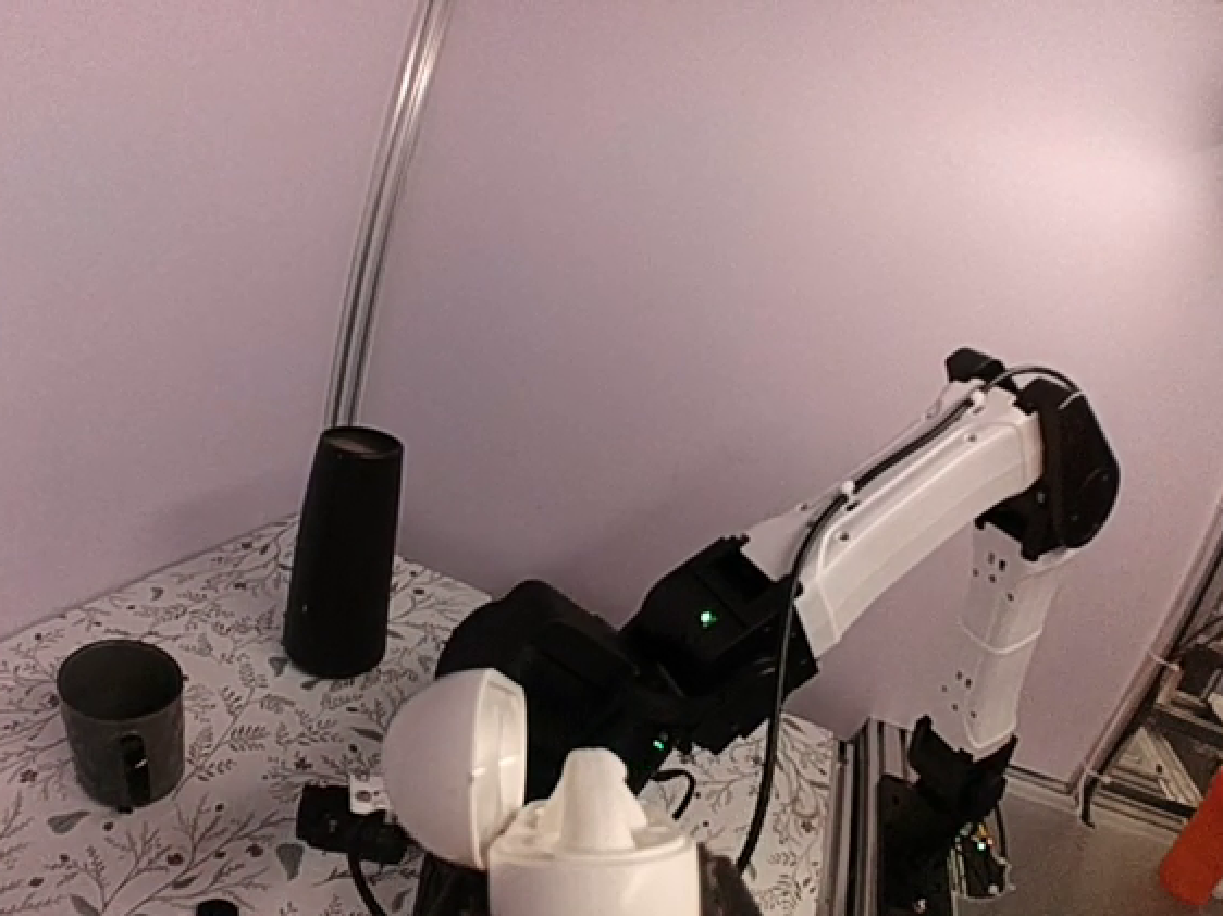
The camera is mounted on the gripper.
How far back from the lens is the black mug located at (x=116, y=686)?
1: 44.8 centimetres 2: 29.2 centimetres
1
I'd like to know the width of the black cylinder located at (x=344, y=555).
1: 3.7 centimetres 2: 5.5 centimetres 3: 8.3 centimetres
3
depth of the black cylinder located at (x=344, y=555)
1: 29.6 centimetres 2: 58.9 centimetres
2
